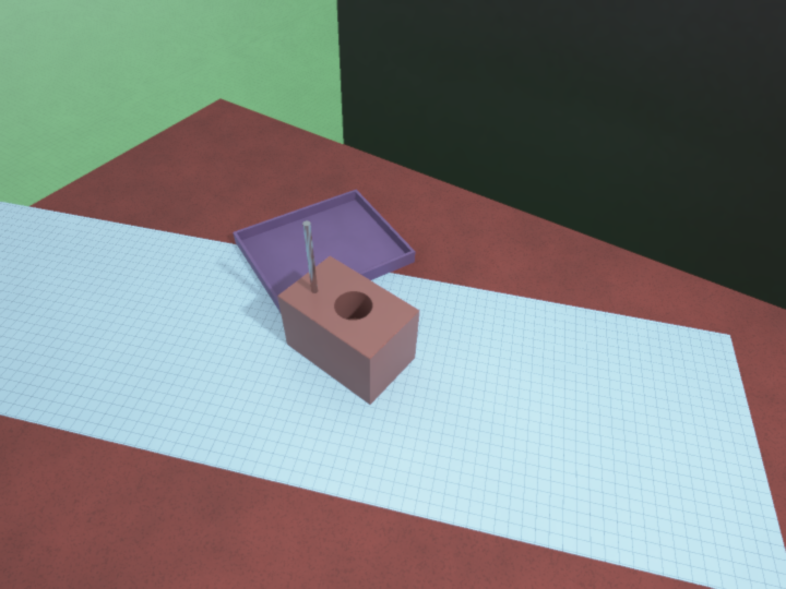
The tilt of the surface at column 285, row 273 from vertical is 90°.
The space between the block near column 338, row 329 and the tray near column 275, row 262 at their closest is 0.8cm.
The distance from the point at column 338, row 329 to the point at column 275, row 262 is 14.7cm.
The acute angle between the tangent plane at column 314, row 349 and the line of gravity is 0°.
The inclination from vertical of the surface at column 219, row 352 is 90°.
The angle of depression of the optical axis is 48°.
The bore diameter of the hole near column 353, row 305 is 2.7cm.
